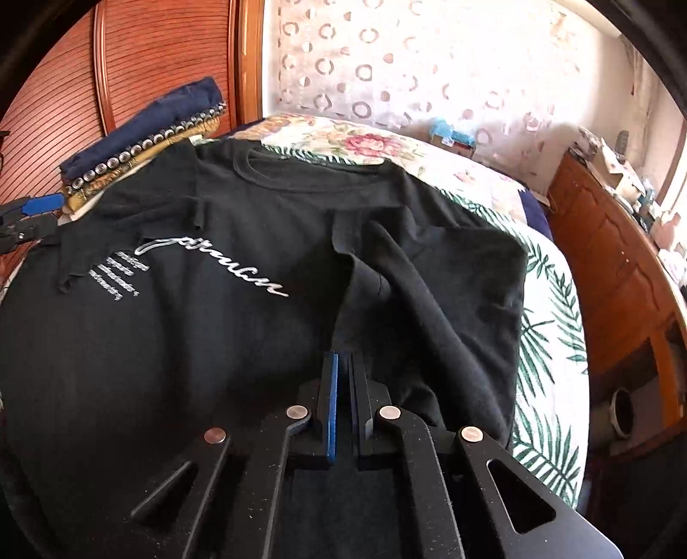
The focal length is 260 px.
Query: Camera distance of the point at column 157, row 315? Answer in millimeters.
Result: 143 mm.
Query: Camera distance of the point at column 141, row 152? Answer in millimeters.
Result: 233 mm.
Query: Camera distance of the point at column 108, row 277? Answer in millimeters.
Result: 154 mm.
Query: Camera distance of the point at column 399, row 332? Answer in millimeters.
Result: 162 mm.
